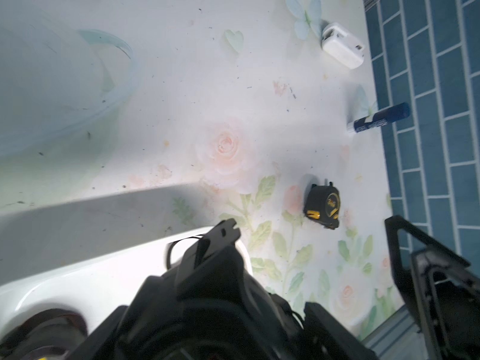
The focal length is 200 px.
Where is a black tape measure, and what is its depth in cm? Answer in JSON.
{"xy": [323, 200], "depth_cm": 32.4}
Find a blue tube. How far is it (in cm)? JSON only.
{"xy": [397, 113], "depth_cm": 34.7}
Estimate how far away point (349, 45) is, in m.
0.397
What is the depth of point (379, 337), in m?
0.439
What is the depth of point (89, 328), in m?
0.211
